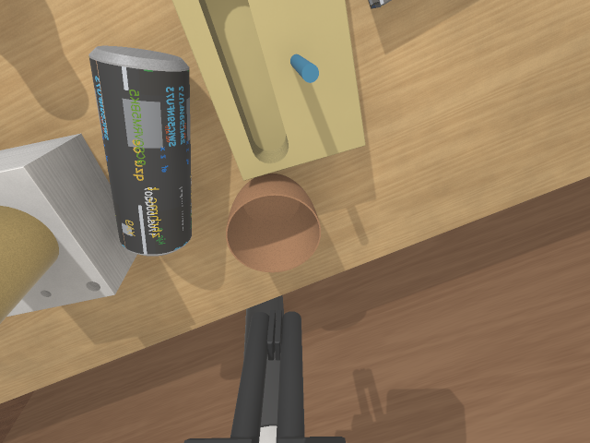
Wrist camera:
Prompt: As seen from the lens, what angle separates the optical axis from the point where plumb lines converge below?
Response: about 33 degrees

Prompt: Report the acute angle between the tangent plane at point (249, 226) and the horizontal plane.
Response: about 73 degrees

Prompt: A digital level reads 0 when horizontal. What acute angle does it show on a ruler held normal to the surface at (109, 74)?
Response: about 69 degrees

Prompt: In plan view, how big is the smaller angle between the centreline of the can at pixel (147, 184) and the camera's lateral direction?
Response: about 81 degrees

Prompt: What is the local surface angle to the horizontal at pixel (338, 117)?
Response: about 0 degrees

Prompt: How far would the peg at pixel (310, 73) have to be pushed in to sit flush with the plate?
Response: about 6 centimeters

